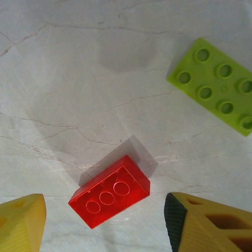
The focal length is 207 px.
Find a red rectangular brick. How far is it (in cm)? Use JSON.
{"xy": [109, 190], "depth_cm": 16.6}
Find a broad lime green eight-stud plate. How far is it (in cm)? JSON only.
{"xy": [222, 86], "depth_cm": 12.7}
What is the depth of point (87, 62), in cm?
16.2
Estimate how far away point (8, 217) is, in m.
0.07
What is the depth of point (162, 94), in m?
0.15
